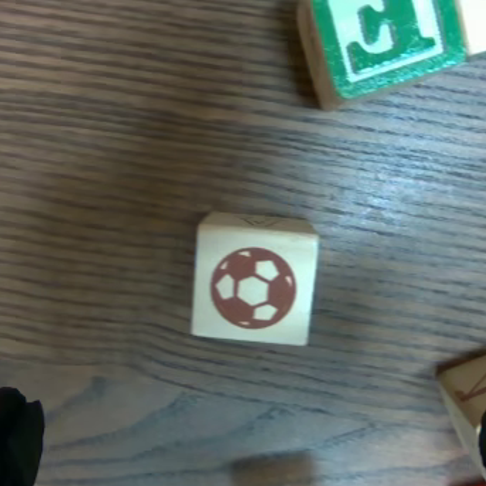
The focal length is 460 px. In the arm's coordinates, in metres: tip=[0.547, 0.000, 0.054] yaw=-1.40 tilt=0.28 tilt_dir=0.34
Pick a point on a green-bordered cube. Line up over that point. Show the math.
Green-bordered cube: at (381, 40)
Where the gripper would land: (248, 327)
Gap right in the image ≈ 0.030 m
Gap up in the image ≈ 0.078 m
Image right, in the arm's axes = (cos(yaw), sin(yaw)) = (cos(-1.40), sin(-1.40)) = (0.170, -0.985)
Image up, in the arm's axes = (-sin(yaw), cos(yaw)) = (0.985, 0.170)
Move = gap right × image right + gap up × image up = 0.030 × (0.170, -0.985) + 0.078 × (0.985, 0.170) = (0.082, -0.016) m
Goal = tip + move = (0.547, 0.000) + (0.082, -0.016) = (0.629, -0.016) m
Length of the move = √(0.082² + (-0.016)²) = 0.084 m
Lined up before the move (within 0.02 m)? 0.084 ≥ 0.02, so no
